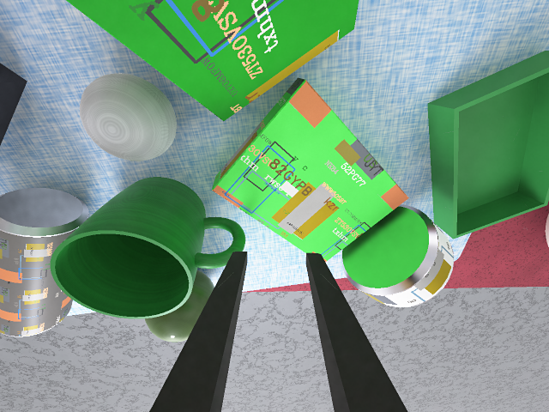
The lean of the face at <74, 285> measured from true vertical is 0°.
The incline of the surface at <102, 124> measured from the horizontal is 10°.
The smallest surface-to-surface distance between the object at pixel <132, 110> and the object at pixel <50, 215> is 67 millimetres.
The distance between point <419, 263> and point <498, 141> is 141 millimetres.
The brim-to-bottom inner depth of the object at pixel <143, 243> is 72 millimetres.
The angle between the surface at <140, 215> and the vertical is 1°.
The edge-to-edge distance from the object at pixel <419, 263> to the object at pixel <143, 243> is 98 millimetres.
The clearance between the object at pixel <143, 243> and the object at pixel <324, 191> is 12 millimetres.
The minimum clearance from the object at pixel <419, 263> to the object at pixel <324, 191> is 4 millimetres.
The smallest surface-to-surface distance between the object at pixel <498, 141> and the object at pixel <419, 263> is 24 millimetres.
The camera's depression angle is 58°.
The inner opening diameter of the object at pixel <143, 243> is 75 millimetres.
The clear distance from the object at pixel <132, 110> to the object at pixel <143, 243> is 22 millimetres.
